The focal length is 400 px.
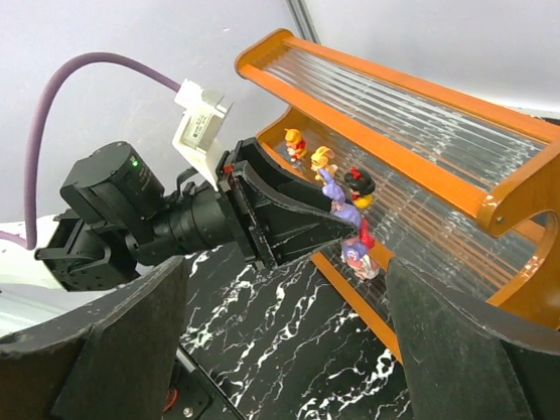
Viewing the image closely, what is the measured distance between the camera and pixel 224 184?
1.044 ft

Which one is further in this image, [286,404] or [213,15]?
[213,15]

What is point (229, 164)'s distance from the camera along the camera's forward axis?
1.071 feet

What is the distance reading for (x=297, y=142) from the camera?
61.3 centimetres

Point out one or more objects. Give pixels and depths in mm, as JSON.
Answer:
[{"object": "yellow toy", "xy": [322, 158], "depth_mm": 543}, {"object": "orange toy", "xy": [294, 142], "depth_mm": 613}, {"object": "red-and-white toy", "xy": [361, 254], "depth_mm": 367}]

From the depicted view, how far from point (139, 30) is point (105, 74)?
104mm

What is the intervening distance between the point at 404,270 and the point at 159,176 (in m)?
0.80

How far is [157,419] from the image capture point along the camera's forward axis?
11.3 centimetres

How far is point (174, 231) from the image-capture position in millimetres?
354

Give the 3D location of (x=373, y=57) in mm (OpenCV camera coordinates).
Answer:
(216, -352, 908)

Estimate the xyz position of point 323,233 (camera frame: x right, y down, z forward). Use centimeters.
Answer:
(3.9, 2.1, 35.1)

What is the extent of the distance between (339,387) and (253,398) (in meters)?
0.13

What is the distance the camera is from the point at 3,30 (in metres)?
0.62

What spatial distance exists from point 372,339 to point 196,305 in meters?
0.34

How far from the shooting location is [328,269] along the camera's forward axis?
63.3 cm

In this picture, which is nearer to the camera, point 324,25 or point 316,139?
point 316,139

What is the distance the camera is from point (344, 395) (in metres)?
0.52

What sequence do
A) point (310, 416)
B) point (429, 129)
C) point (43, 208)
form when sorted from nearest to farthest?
1. point (429, 129)
2. point (310, 416)
3. point (43, 208)
